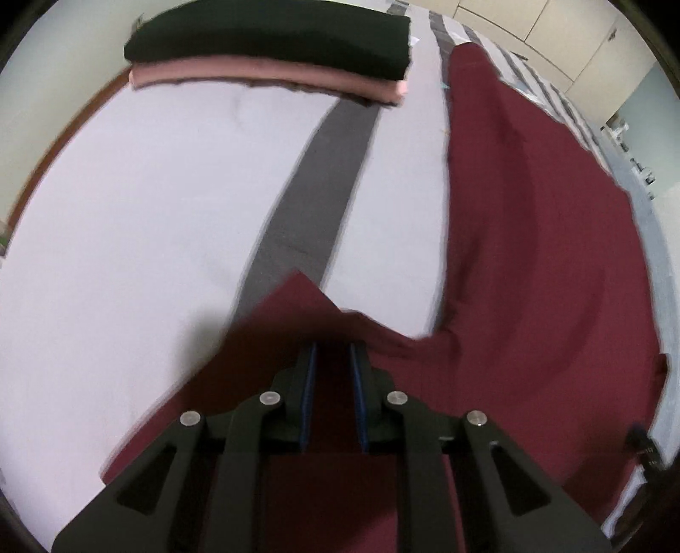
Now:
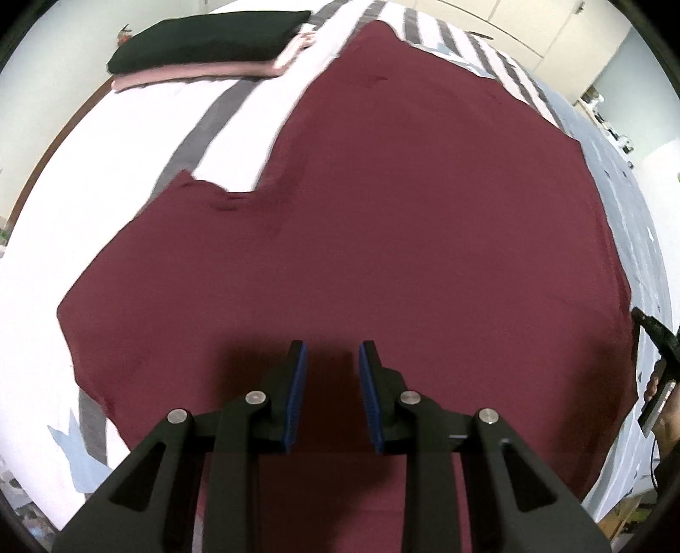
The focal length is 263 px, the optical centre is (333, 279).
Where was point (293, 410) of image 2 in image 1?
on the gripper
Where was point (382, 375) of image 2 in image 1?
on the gripper
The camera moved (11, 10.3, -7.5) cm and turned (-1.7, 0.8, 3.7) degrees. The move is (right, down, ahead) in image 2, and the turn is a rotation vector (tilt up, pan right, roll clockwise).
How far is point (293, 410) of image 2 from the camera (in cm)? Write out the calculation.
Match in image 1: it moves with the camera, so can't triangulate
Depth ~ 7.9 cm
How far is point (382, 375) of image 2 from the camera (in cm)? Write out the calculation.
Match in image 1: it moves with the camera, so can't triangulate
Depth ~ 9.3 cm
